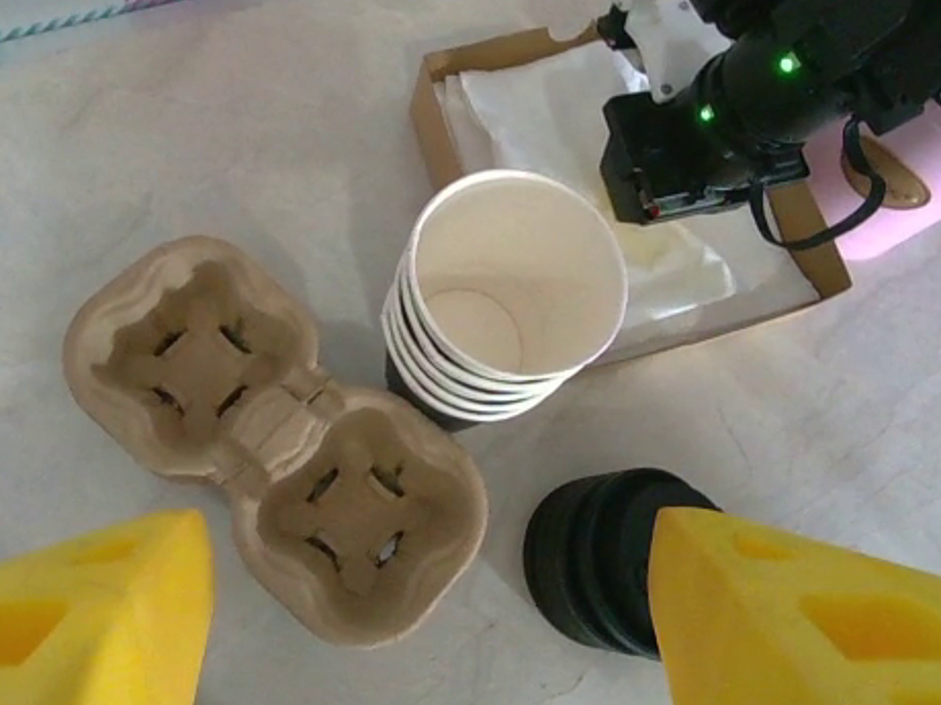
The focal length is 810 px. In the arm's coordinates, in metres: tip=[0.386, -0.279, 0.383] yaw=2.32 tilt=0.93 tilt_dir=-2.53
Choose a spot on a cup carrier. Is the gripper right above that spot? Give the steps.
Cup carrier: pixel (273, 442)
Spot straight below the gripper: (306, 622)
Gap right in the picture ≈ -0.020 m
Gap up in the picture ≈ 0.076 m
Picture right, in the arm's axes = (cos(yaw), sin(yaw)) = (cos(2.32), sin(2.32)) = (-0.681, 0.732)
Picture up, in the arm's axes = (-sin(yaw), cos(yaw)) = (-0.732, -0.681)
Move = gap right × picture right + gap up × picture up = -0.020 × (-0.681, 0.732) + 0.076 × (-0.732, -0.681) = (-0.042, -0.066) m
Target = tip + move = (0.386, -0.279) + (-0.042, -0.066) = (0.344, -0.345) m
Distance to move = √((-0.042)² + (-0.066)²) = 0.078 m
Lined up (within 0.02 m)? 0.078 ≥ 0.02, so no
